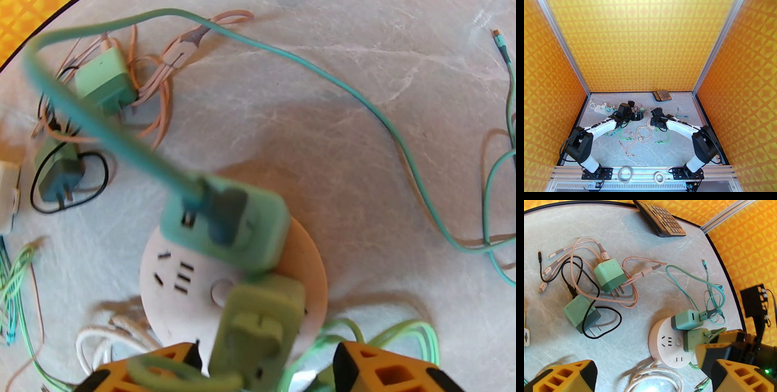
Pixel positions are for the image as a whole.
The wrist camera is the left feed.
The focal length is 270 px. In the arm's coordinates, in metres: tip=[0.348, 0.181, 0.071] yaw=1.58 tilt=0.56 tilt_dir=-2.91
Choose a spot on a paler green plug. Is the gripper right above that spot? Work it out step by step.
Paler green plug: at (258, 329)
Spot straight below the gripper: (272, 345)
Offset right in the image: about -0.002 m
Offset up in the image: about 0.012 m
Image right, in the arm's axes = (cos(yaw), sin(yaw)) = (cos(1.58), sin(1.58)) = (-0.009, 1.000)
Image up, in the arm's axes = (-sin(yaw), cos(yaw)) = (-1.000, -0.009)
Move = offset right * image right + offset up * image up = -0.002 * (-0.009, 1.000) + 0.012 * (-1.000, -0.009) = (-0.012, -0.002) m
Goal = tip + move = (0.348, 0.181) + (-0.012, -0.002) = (0.336, 0.179) m
Length of the move = sqrt((-0.012)^2 + (-0.002)^2) = 0.012 m
Lined up (within 0.02 m)? 0.012 < 0.02, so yes
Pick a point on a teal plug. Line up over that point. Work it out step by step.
Teal plug: at (226, 222)
Spot straight below the gripper: (272, 345)
Offset right in the image: about -0.012 m
Offset up in the image: about 0.045 m
Image right, in the arm's axes = (cos(yaw), sin(yaw)) = (cos(1.58), sin(1.58)) = (-0.009, 1.000)
Image up, in the arm's axes = (-sin(yaw), cos(yaw)) = (-1.000, -0.009)
Move = offset right * image right + offset up * image up = -0.012 * (-0.009, 1.000) + 0.045 * (-1.000, -0.009) = (-0.045, -0.012) m
Goal = tip + move = (0.348, 0.181) + (-0.045, -0.012) = (0.303, 0.169) m
Length of the move = sqrt((-0.045)^2 + (-0.012)^2) = 0.047 m
Lined up already (within 0.02 m)? 0.047 >= 0.02, so no
